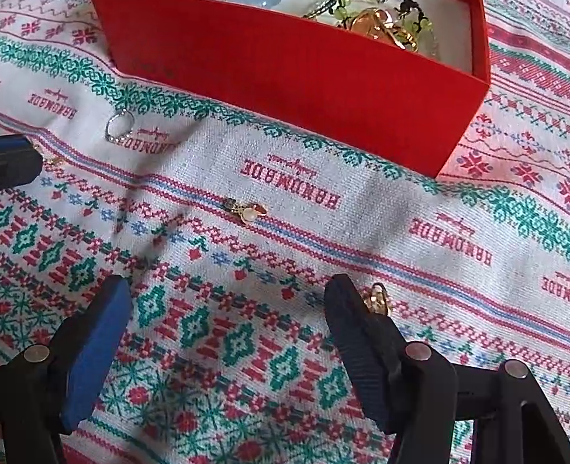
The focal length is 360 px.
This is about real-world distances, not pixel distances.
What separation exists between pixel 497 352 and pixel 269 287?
97 millimetres

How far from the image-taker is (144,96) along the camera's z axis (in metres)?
0.16

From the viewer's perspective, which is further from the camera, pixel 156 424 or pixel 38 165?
pixel 38 165

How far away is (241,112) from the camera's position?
15.7 cm

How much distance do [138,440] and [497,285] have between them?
14.5 centimetres

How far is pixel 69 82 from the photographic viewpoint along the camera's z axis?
0.516ft

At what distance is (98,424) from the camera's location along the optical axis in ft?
0.32

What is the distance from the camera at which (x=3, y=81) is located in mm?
157

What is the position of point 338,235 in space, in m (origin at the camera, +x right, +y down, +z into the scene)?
(0.021, 0.002, 0.141)

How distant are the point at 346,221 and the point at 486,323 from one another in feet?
0.24

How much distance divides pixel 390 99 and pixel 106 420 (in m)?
0.15

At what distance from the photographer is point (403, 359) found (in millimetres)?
79

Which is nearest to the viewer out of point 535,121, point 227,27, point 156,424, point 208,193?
point 156,424

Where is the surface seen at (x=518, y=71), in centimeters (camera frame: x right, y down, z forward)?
(16.0, -9.7, 18.4)

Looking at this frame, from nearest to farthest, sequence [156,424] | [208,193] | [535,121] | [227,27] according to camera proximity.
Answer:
[156,424] < [227,27] < [208,193] < [535,121]

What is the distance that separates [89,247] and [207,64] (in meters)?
0.10

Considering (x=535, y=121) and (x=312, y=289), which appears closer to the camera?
(x=312, y=289)

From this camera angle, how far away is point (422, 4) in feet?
0.48

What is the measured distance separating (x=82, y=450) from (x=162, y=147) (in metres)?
0.13

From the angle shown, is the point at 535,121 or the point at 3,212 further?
the point at 535,121

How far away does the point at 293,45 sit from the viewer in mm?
119

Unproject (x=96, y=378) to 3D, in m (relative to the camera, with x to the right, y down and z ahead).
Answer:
(-0.046, 0.039, 0.078)

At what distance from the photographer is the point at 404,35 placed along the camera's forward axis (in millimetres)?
127
